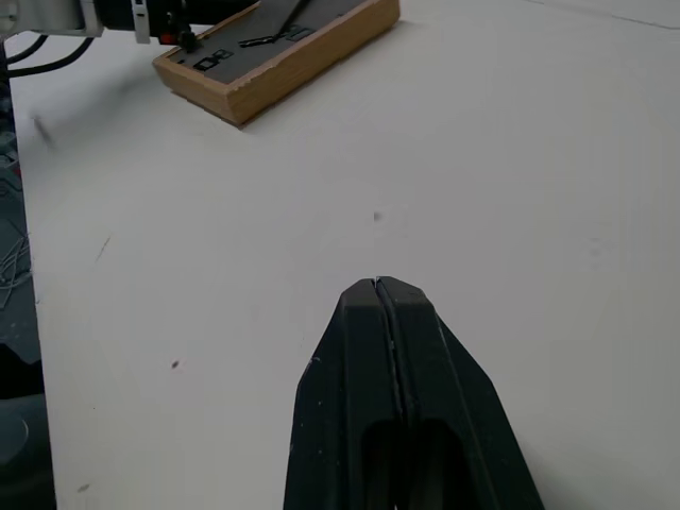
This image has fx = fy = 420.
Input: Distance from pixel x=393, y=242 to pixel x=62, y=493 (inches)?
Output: The straight-line distance between pixel x=62, y=493 and pixel x=393, y=242 is 6.5 in.
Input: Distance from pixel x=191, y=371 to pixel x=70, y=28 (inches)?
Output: The straight-line distance between pixel x=70, y=28 and pixel x=191, y=371 is 13.1 in.
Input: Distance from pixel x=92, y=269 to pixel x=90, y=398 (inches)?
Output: The straight-line distance between pixel x=90, y=398 and pixel x=92, y=269 is 3.1 in.
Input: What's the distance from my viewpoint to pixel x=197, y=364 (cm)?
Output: The estimated depth of pixel x=197, y=364 from the camera is 17.4 cm.
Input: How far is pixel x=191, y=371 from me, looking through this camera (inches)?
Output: Measured from the camera, pixel x=191, y=371 is 6.8 in away.
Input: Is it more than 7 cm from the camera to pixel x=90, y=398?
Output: Yes
